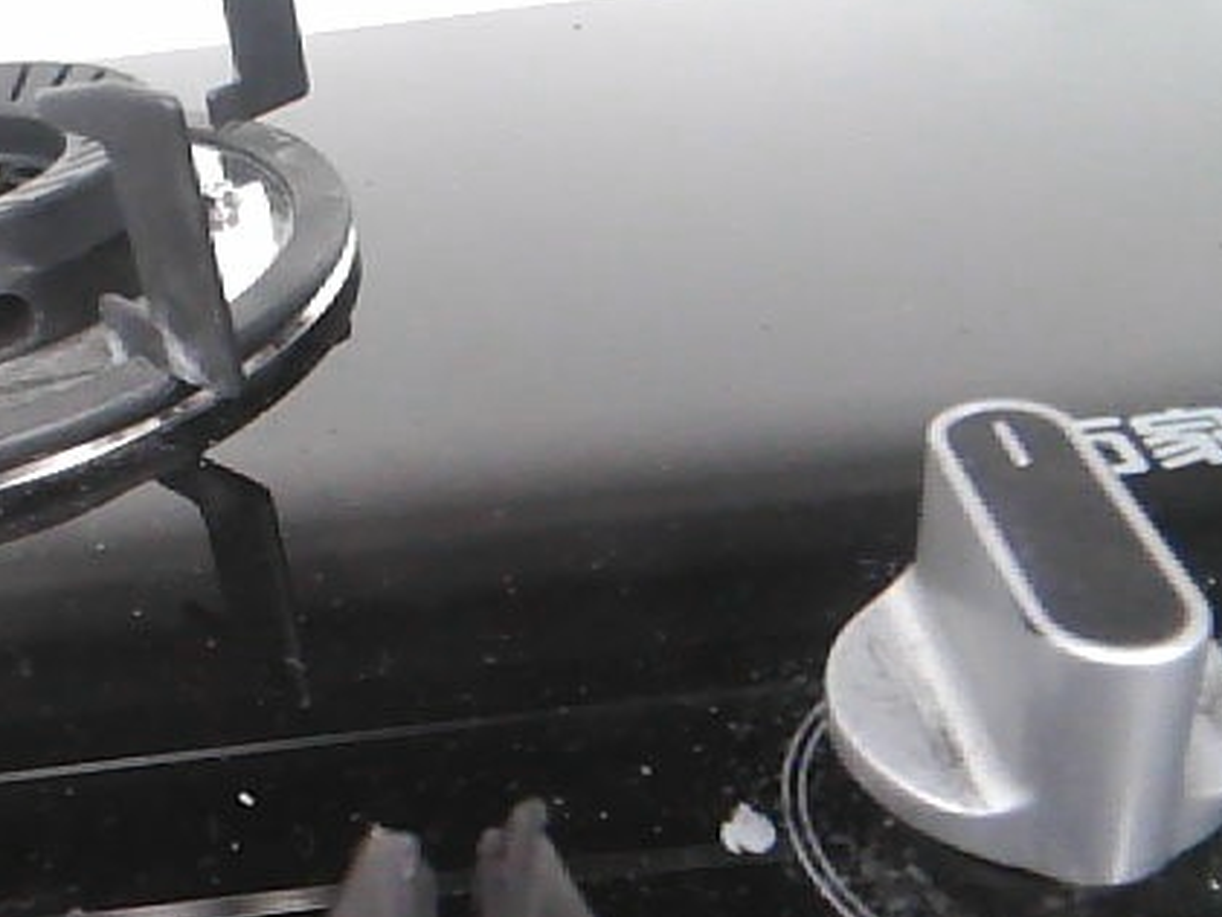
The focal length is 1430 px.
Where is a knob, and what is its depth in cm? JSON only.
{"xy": [1037, 697], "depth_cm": 13.5}
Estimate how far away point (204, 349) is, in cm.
24.7
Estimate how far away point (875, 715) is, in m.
0.156
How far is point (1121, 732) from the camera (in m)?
0.132
